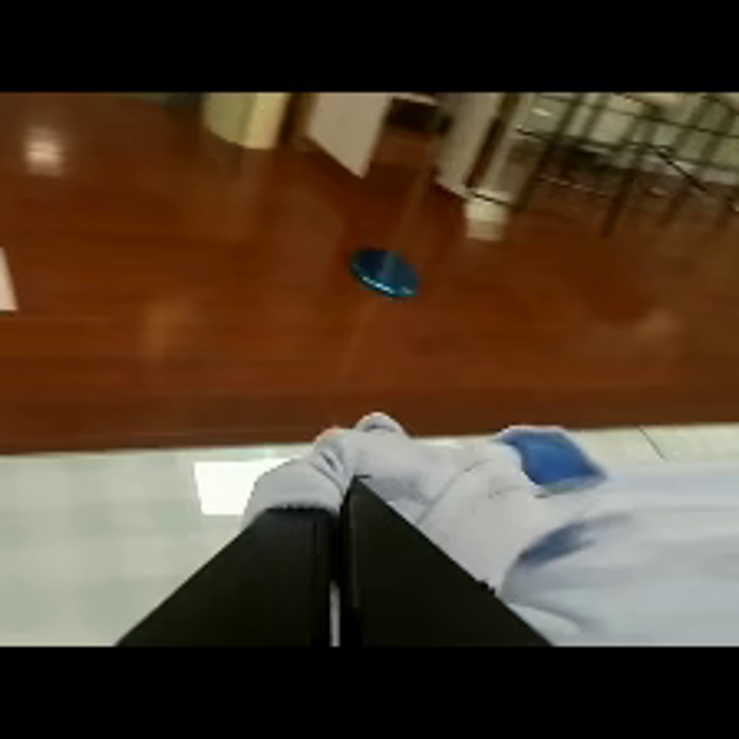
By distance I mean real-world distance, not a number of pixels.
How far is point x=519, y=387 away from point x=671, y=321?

Approximately 0.96 m.

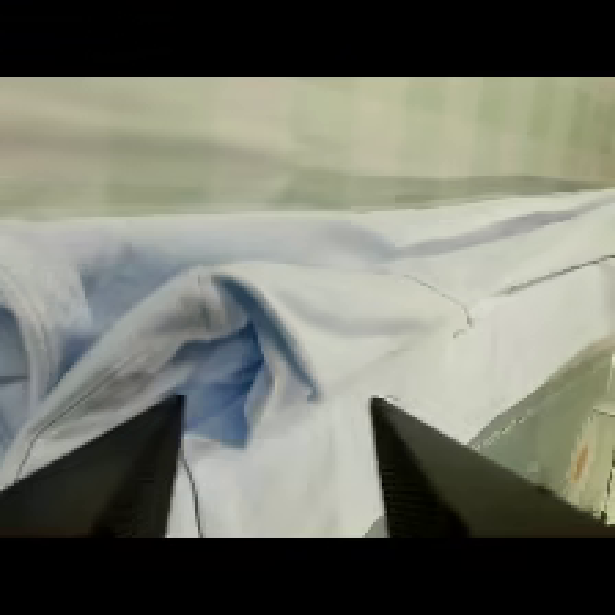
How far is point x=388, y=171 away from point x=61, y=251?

Approximately 0.16 m.

